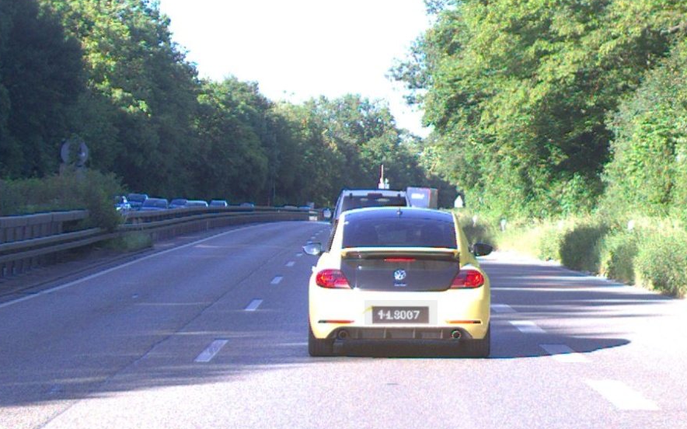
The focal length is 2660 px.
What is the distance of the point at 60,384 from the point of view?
21.8m

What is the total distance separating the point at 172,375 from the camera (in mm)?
23031

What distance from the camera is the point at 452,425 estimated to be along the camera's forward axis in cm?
1802

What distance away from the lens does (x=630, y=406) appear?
19.6 m

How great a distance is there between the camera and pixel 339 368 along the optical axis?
2428 centimetres

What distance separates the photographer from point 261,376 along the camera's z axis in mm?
23001

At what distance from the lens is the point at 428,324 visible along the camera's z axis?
24.5 m

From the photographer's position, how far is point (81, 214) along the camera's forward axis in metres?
53.6
